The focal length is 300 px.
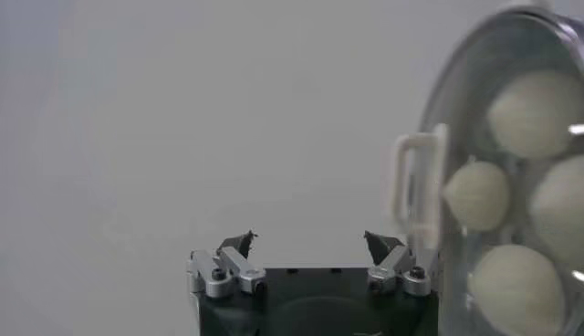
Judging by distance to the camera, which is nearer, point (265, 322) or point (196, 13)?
point (265, 322)

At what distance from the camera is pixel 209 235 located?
57.4 cm

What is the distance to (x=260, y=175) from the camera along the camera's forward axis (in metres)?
0.575

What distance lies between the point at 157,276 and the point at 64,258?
176 mm

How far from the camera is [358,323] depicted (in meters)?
0.130

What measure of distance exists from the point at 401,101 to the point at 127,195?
54.8 centimetres

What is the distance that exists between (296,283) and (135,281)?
0.533 metres

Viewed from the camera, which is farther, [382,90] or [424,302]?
[382,90]

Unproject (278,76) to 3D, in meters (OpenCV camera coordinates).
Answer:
(-0.028, -0.177, 0.572)

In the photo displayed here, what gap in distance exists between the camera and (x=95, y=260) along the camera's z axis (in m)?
0.561

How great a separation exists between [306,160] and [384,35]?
281 millimetres

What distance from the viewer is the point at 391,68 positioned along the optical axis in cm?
57.0

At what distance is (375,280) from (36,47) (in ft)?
2.293

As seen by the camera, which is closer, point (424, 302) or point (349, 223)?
point (424, 302)

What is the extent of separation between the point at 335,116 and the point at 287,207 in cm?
19.6

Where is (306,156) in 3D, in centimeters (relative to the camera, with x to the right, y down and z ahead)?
(2.4, -2.4, 57.4)

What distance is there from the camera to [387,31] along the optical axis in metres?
0.570

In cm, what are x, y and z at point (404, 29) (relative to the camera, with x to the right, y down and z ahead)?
(21.2, -26.6, 56.9)

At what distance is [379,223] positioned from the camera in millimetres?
570

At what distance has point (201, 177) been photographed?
571mm

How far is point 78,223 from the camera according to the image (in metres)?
0.560
